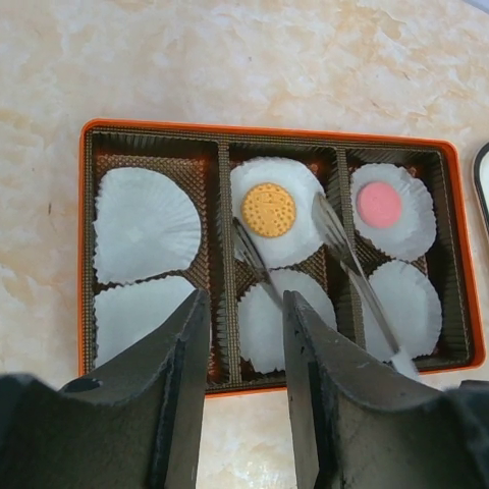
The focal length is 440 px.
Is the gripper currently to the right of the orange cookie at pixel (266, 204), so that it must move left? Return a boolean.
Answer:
False
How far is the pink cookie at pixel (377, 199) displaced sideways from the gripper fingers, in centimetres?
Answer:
Right 12.5 centimetres.
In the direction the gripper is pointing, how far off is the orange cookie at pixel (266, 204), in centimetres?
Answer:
~19.2 centimetres.
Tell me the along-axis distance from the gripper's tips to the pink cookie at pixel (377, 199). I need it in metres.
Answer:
~0.221 metres.
